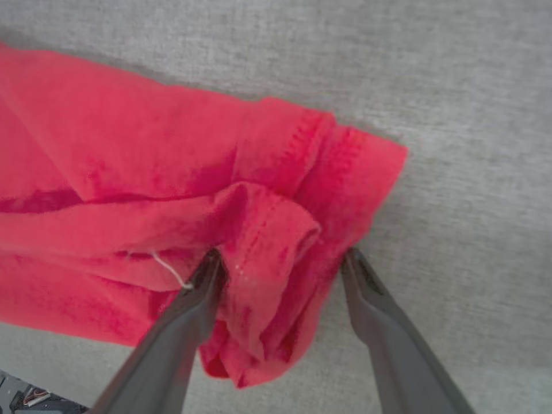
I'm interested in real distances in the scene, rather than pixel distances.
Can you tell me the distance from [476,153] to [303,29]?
2.49 inches

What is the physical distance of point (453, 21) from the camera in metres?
0.078

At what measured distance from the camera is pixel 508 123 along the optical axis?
80 mm

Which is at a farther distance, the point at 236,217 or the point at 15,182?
the point at 15,182

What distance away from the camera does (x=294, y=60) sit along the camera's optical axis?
8.7 centimetres

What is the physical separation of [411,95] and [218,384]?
13.2cm

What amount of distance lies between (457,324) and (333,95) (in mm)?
85

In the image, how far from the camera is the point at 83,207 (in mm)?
98

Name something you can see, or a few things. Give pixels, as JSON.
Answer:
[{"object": "bunched red hem", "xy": [276, 230]}]

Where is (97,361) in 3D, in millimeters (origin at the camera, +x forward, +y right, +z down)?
(137, -88, 76)

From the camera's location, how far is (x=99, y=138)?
3.59 inches

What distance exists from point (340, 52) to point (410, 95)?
24mm

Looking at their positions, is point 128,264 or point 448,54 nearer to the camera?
point 448,54

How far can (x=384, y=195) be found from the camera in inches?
3.19

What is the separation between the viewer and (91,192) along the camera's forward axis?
0.097m

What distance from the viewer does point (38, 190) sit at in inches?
4.29

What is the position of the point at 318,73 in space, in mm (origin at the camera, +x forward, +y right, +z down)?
(86, 13, -41)
